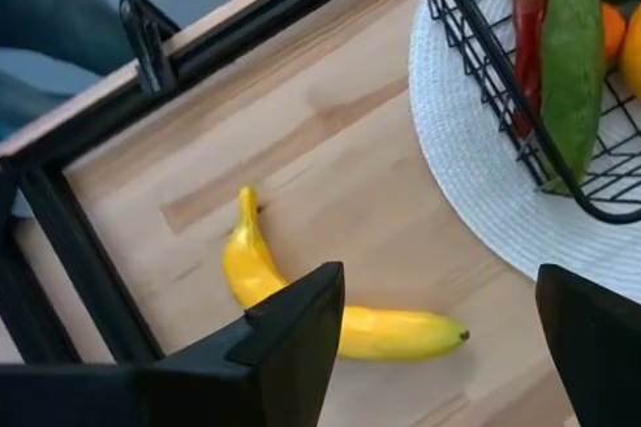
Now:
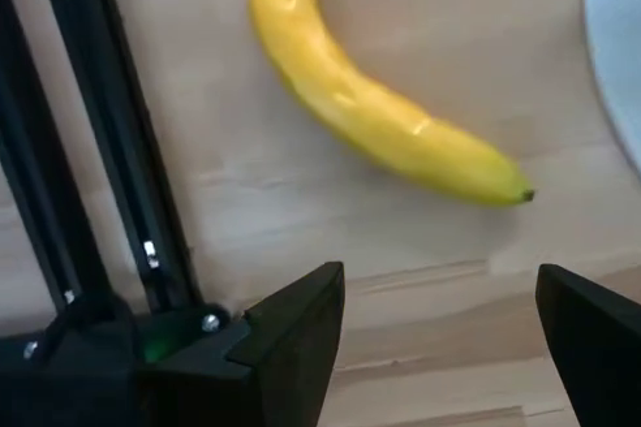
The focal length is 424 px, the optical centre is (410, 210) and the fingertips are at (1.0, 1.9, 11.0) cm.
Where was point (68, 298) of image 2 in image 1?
out of view
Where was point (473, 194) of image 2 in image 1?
[425, 353]
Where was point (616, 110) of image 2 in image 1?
[498, 250]
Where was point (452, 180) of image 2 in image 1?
[406, 349]
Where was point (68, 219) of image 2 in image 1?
out of view
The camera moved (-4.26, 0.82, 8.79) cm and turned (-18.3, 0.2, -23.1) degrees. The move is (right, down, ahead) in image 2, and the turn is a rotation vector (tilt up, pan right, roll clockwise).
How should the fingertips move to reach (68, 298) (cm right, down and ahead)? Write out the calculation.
In image 1: out of view, so can't triangulate
Estimated depth ≈ 23.9 cm
Right of the camera ≈ -19.6 cm
Down from the camera ≈ 5.0 cm
Offset = (right, down, depth) - fingertips = (-19.6, 5.0, 23.9) - (1.0, 1.9, 11.0) = (-20.6, 3.1, 12.9) cm
Between the fingers? no
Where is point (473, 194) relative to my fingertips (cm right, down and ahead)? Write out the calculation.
In image 1: (425, 353)
Lens distortion: small
Without the rotation = (425, 353) rotated by (18.3, -0.2, 23.1) degrees = (395, 210)
Disparity in x = 395 - 473 = -78 px
Pixels from centre = 395 - 410 = -15 px
Depth = (focal length × move right - pixels from centre × move ahead) / disparity = (424 × (-4.26) - (-15) × 8.79) / (-78) = (-1806.24 - (-131.85)) / (-78) = -1674.39 / (-78) = 21.5 cm
Right of the camera = (x - centre x) × depth / focal length = (473 - 410) × 21.5 / 424 = 3.2 cm
Down from the camera = (y - centre y) × depth / focal length = (194 - 210) × 21.5 / 424 = -0.8 cm
Offset = (right, down, depth) - fingertips = (3.2, -0.8, 21.5) - (1.0, 1.9, 11.0) = (2.2, -2.7, 10.5) cm
Between the fingers? no
